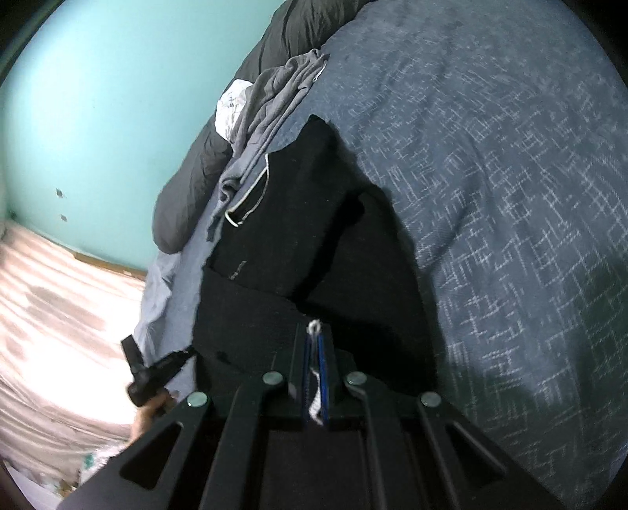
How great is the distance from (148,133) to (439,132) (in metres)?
1.373

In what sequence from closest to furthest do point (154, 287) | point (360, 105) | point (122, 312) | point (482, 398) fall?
point (482, 398) < point (360, 105) < point (154, 287) < point (122, 312)

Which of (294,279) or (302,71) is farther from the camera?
(302,71)

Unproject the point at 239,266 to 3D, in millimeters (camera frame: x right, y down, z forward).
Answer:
(-108, -4, 349)

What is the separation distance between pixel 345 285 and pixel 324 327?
0.186 ft

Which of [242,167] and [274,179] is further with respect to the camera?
[242,167]

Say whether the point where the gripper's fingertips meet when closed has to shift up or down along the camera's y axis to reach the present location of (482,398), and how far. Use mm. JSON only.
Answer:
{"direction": "down", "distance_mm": 25}

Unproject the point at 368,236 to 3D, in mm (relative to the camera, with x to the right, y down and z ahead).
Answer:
(39, -23, 162)

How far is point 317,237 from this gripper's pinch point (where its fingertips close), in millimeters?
84

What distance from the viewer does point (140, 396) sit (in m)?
0.280

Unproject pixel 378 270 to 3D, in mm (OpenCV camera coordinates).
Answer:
(42, 1, 150)

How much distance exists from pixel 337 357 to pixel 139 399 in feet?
1.264

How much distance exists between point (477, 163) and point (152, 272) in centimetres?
181.0

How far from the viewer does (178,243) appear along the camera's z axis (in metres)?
1.126

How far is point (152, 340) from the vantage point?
0.979 metres

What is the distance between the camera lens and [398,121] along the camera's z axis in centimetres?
18.3

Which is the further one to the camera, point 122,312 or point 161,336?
point 122,312

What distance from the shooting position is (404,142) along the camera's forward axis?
0.174m

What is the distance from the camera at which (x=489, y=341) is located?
0.091m

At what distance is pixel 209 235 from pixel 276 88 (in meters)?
0.468

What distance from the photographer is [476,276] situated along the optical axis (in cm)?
10.8

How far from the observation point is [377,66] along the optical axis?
0.239 metres

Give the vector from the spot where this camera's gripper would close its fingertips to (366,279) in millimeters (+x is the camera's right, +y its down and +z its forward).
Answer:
(35, -30, 27)

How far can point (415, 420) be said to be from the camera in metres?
0.062

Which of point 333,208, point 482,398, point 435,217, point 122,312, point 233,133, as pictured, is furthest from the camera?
point 122,312

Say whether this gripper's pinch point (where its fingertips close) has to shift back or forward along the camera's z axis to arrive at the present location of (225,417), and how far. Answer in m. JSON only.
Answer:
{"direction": "back", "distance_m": 0.065}

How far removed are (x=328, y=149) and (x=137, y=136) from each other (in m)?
1.324
